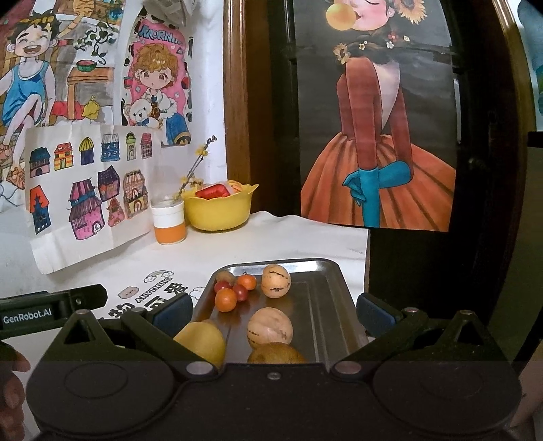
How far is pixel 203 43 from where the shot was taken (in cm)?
62.0

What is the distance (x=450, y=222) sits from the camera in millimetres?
792

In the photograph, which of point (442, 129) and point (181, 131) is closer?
point (181, 131)

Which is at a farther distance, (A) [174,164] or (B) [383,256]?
(B) [383,256]

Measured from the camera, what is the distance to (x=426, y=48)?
1.981 feet

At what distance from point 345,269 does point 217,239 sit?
316 mm

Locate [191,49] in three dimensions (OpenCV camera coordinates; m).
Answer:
(-0.248, -0.552, 0.580)

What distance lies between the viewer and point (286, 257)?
0.486 meters

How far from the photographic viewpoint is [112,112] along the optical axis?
40.9cm

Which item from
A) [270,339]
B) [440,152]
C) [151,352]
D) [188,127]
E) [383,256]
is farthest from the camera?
[383,256]

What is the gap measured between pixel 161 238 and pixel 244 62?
55.9 centimetres

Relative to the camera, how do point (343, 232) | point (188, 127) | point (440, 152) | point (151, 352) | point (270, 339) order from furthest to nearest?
point (440, 152)
point (188, 127)
point (343, 232)
point (270, 339)
point (151, 352)

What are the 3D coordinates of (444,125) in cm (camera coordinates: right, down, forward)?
(60.1, -38.7, 68.9)

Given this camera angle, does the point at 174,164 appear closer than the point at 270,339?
No

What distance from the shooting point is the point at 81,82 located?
1.024 feet

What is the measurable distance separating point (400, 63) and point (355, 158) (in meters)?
0.409

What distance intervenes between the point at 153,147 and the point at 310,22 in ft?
2.412

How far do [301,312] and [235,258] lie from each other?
0.715ft

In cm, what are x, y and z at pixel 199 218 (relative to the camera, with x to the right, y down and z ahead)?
(-18.3, -3.9, 60.0)

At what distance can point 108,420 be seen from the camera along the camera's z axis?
0.103ft

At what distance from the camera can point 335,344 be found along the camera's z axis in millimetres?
245

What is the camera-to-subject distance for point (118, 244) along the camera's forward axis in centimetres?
46.5

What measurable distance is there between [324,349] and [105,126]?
0.540 meters
